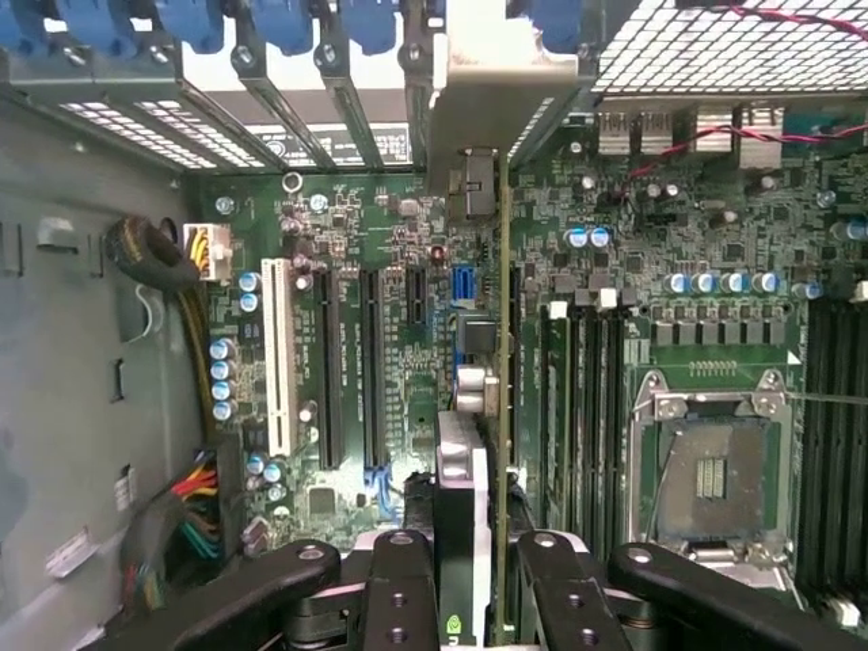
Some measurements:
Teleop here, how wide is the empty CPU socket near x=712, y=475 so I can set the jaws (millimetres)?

I'd estimate 76 mm.

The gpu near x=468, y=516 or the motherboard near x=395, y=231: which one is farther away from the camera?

The motherboard lies farther out.

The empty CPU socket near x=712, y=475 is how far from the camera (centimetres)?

It's roughly 24.9 cm from the lens.

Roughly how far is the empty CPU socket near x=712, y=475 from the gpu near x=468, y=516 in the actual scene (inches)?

My estimate is 7.2 in.

